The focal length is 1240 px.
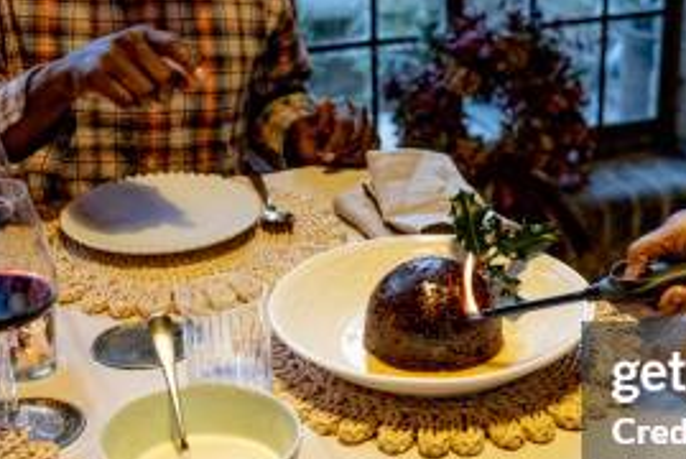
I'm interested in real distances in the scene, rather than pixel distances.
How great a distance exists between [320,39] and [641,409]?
1.95 metres

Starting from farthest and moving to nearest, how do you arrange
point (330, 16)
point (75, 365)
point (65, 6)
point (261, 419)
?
point (330, 16) → point (65, 6) → point (75, 365) → point (261, 419)

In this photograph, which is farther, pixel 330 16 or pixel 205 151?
pixel 330 16

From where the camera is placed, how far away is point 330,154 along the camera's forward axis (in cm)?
173

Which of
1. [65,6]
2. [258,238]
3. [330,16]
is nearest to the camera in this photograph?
[258,238]

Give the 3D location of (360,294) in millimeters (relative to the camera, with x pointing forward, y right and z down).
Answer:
(1289, 19, 67)

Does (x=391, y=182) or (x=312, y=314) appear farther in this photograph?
(x=391, y=182)

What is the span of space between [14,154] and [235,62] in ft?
1.32

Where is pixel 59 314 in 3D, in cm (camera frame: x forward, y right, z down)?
(133, -30, 9)

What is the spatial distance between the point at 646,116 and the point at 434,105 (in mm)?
829

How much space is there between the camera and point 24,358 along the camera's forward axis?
3.98 feet

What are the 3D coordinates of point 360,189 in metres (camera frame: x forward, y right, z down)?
(1.58, 0.02, -0.05)

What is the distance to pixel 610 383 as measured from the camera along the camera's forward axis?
115 centimetres

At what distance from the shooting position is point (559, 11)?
10.1 ft

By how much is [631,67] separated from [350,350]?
217cm

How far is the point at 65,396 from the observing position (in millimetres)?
1180

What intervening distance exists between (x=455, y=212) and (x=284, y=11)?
82 cm

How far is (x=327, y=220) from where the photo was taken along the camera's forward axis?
5.09ft

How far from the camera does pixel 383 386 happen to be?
1102 millimetres

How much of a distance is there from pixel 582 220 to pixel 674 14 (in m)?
0.61

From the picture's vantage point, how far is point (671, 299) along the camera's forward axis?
4.06 ft

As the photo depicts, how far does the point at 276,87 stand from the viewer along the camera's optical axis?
1.95 meters
